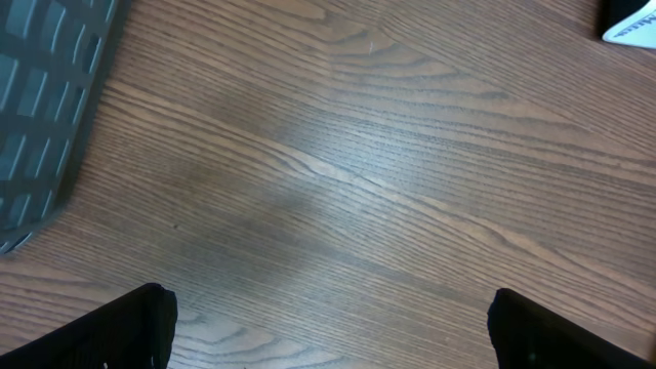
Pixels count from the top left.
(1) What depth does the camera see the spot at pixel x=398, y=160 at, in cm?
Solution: About 30.1 centimetres from the camera.
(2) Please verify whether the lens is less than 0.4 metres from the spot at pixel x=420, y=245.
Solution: yes
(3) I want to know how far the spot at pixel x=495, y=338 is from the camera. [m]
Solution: Around 0.093 metres.
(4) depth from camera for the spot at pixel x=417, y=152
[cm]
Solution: Looks like 30.4 centimetres.
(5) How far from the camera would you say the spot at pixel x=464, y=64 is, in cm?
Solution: Maybe 30.6 centimetres.
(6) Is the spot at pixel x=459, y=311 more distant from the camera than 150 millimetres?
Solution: yes
